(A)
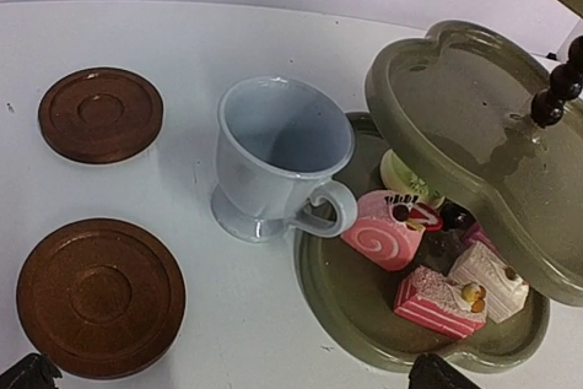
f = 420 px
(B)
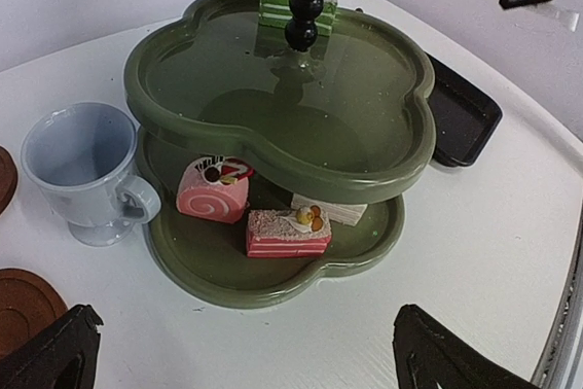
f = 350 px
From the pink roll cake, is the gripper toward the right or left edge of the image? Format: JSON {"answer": "right"}
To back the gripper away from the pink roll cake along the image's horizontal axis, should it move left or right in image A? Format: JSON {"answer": "left"}
